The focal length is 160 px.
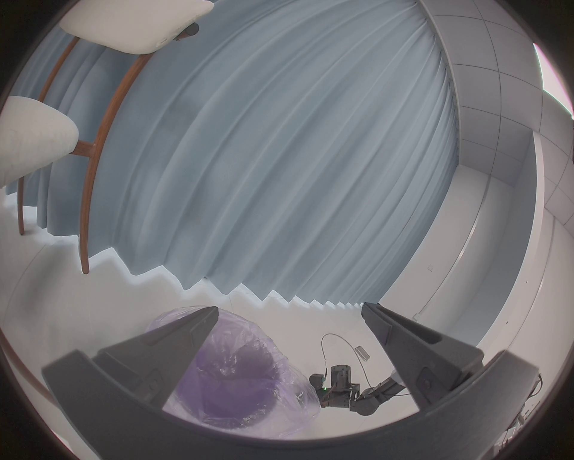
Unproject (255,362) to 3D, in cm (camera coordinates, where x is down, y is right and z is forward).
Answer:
(27.0, -6.8, 25.5)

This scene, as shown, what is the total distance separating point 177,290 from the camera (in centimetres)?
50.5

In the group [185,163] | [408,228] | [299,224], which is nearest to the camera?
[185,163]

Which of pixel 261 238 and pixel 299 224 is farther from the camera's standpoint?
pixel 299 224

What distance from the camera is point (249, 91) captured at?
1.214ft

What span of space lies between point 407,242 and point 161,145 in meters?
2.051

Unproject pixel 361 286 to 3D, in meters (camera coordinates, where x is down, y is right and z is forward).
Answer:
(0.524, 0.697, 1.340)

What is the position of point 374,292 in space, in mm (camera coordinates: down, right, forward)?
(742, 1041, 1646)

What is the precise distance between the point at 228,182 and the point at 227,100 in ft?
0.796

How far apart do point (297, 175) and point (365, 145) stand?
389 millimetres

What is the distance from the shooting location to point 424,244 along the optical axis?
5.899ft

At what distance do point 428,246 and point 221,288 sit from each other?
2581 millimetres

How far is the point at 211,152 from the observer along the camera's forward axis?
43.0 cm

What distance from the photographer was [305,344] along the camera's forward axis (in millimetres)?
674

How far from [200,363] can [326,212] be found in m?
0.653

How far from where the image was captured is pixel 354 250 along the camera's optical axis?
969 millimetres

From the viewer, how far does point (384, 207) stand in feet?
3.006

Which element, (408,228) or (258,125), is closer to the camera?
(258,125)

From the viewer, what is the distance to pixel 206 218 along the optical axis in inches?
18.31

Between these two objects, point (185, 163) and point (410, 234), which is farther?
point (410, 234)

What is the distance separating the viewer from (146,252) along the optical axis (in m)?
0.399

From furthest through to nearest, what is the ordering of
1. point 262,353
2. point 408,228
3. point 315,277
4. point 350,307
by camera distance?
point 350,307 > point 408,228 > point 315,277 > point 262,353

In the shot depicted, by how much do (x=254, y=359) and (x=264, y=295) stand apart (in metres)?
0.487
